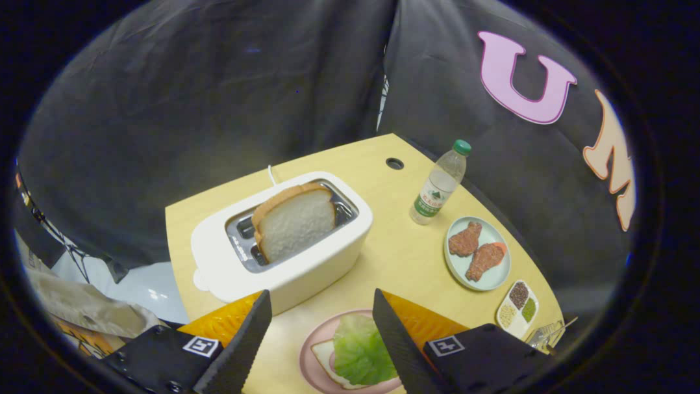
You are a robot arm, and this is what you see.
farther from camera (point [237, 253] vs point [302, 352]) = point [302, 352]
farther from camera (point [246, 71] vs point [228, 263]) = point [246, 71]
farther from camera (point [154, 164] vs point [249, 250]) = point [154, 164]
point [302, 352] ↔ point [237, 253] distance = 21 centimetres
